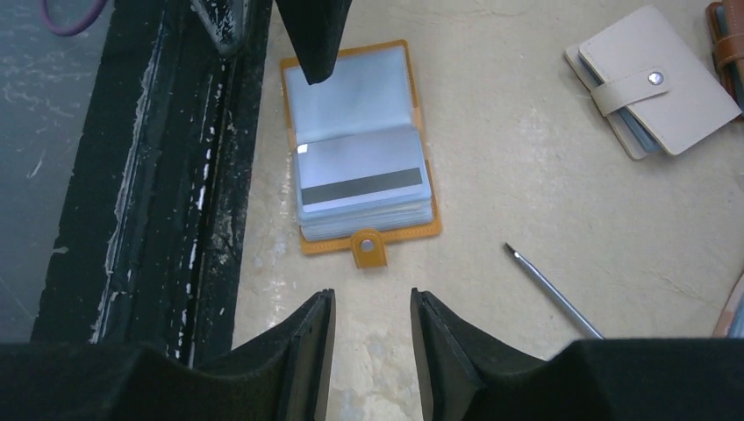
fingers to the credit cards forward along the gripper's axis: 4.8 inches
the credit cards lateral offset relative to the gripper: 0.4 inches to the left
